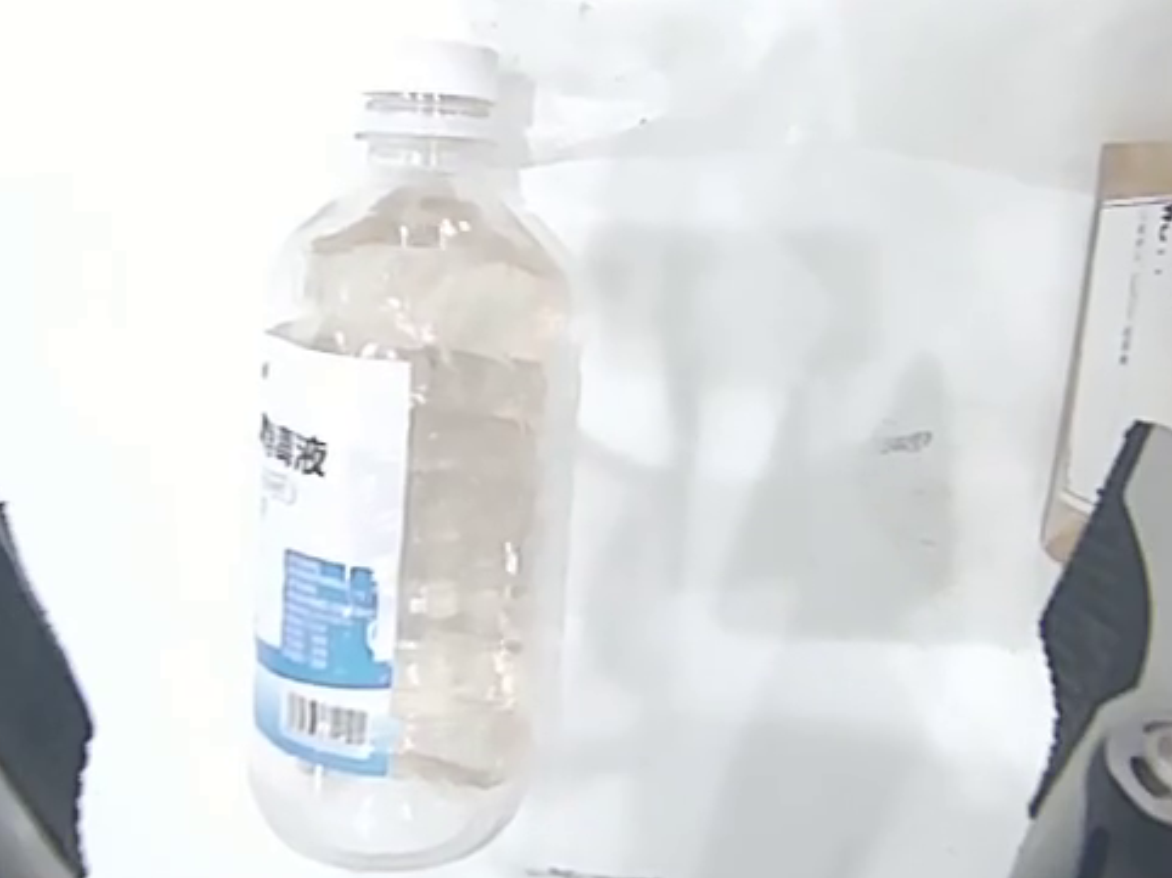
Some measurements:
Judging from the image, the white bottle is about 18.1 cm long.
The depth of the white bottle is 23.6 cm.
